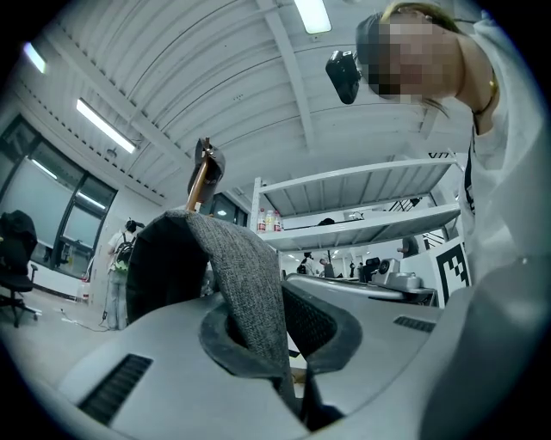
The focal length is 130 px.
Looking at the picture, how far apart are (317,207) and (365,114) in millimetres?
1440

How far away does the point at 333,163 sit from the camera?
1.999 metres

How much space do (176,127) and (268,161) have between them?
1502 millimetres

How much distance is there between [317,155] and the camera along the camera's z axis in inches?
74.54

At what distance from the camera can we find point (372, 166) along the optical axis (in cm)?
80.7

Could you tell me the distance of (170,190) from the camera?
8.681 feet

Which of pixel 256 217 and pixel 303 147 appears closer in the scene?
pixel 256 217

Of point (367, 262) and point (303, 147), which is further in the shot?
point (367, 262)

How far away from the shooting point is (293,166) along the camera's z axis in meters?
2.111

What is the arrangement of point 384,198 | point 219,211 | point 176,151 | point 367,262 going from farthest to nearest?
1. point 219,211
2. point 367,262
3. point 176,151
4. point 384,198

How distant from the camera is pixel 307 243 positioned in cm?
113.1

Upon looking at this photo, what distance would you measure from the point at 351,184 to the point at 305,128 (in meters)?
0.903

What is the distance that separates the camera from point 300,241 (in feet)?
3.389

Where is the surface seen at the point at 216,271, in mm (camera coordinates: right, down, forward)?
(-31, 27, 62)

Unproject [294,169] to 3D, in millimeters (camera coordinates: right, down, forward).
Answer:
(315, -876, 2179)

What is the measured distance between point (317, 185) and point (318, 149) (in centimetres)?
112.4

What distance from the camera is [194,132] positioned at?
4.835ft

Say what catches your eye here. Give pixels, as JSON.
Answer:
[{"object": "grey felt", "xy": [245, 288]}]
